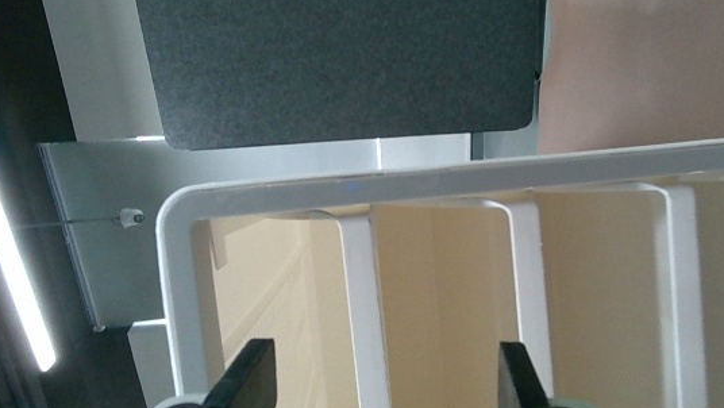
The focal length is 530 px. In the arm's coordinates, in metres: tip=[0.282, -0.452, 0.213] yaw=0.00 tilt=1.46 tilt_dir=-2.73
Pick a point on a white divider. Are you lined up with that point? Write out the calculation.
White divider: pixel (362, 354)
Spot straight below the gripper: right of the image
Gap right in the image: about -0.033 m
Gap up in the image: about -0.023 m
Image right, in the arm's axes = (cos(yaw), sin(yaw)) = (cos(0.00), sin(0.00)) = (1.000, 0.000)
Image up, in the arm's axes = (-sin(yaw), cos(yaw)) = (0.000, 1.000)
Move = gap right * image right + gap up * image up = -0.033 * (1.000, 0.000) + (-0.023) * (0.000, 1.000) = (-0.033, -0.023) m
New position = tip + move = (0.282, -0.452) + (-0.033, -0.023) = (0.249, -0.475) m
Distance to move = sqrt((-0.033)^2 + (-0.023)^2) = 0.040 m
Lined up (within 0.02 m)? 0.040 >= 0.02, so no
